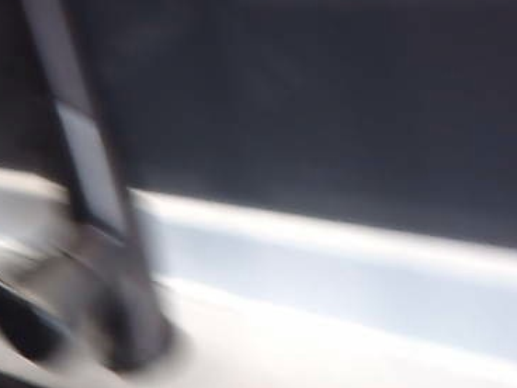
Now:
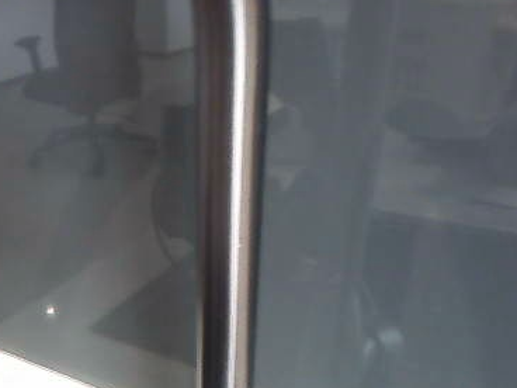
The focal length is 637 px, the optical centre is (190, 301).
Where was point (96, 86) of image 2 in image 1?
out of view
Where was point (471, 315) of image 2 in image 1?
out of view
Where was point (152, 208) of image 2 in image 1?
out of view
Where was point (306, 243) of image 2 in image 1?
out of view
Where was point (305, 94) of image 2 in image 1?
out of view
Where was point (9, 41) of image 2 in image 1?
out of view
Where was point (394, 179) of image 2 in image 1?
out of view
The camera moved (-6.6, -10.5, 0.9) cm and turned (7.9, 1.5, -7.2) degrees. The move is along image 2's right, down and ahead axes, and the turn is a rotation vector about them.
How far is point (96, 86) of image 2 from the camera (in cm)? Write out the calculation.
In image 1: out of view, so can't triangulate
Depth by eye ~ 32.7 cm
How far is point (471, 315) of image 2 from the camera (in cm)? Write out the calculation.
In image 1: out of view, so can't triangulate
Depth by eye ~ 27.4 cm
